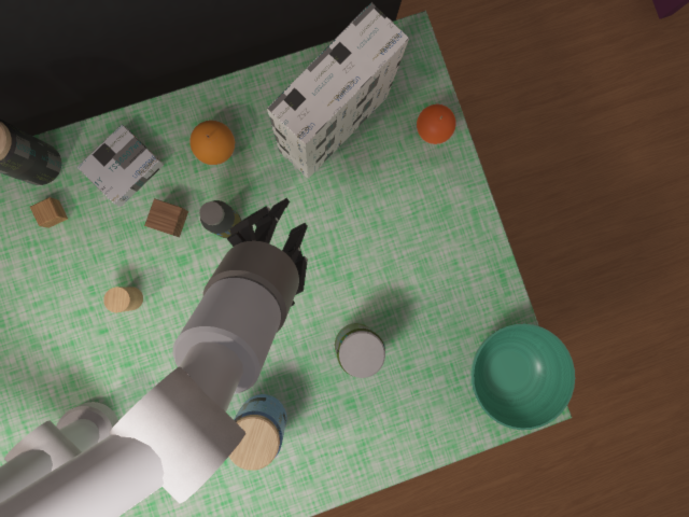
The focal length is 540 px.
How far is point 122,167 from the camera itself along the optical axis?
794 millimetres

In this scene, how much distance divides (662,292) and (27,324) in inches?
64.91

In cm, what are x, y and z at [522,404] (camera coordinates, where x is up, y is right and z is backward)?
(-22.4, 27.3, -82.2)

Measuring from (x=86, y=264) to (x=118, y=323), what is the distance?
0.103m

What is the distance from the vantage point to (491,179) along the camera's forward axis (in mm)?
1605

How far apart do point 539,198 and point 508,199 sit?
96 mm

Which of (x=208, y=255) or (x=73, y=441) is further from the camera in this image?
(x=208, y=255)

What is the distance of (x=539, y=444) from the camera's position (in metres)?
1.575

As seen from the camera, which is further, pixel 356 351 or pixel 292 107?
pixel 356 351

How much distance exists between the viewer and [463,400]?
0.833m

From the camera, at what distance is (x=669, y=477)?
1590 mm

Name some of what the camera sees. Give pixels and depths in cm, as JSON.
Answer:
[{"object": "bowl", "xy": [522, 376], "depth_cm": 83.6}, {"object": "block", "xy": [166, 218], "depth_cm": 78.0}, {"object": "box", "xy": [337, 91], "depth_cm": 63.5}, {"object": "bottle", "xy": [219, 218], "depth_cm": 70.0}]

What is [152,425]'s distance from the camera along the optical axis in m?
0.348

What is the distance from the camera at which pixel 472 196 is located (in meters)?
0.849

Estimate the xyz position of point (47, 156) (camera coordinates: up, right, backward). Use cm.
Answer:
(14.6, -42.6, -77.0)

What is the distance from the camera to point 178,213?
781mm

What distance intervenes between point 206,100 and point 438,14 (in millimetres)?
1053

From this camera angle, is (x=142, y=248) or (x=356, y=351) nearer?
(x=356, y=351)
